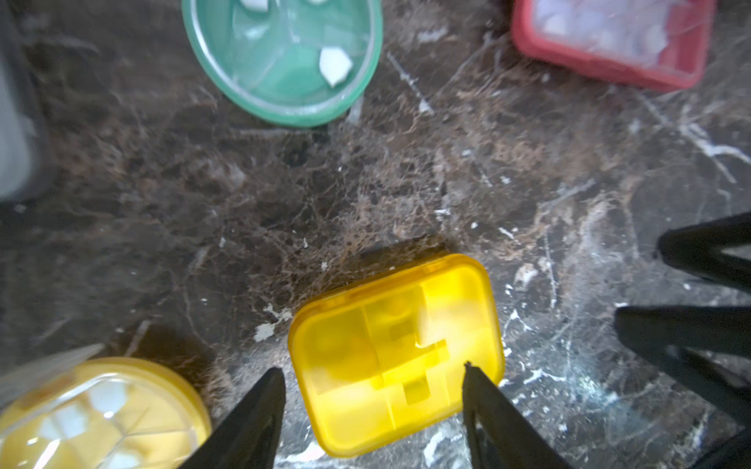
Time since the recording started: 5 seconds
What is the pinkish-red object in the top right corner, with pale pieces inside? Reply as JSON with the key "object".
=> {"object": "container"}
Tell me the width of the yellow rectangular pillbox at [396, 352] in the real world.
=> 9.6 centimeters.
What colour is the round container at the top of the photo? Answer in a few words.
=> Translucent green
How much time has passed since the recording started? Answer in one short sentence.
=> 5 seconds have passed since the recording started.
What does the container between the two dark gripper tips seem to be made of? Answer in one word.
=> Plastic
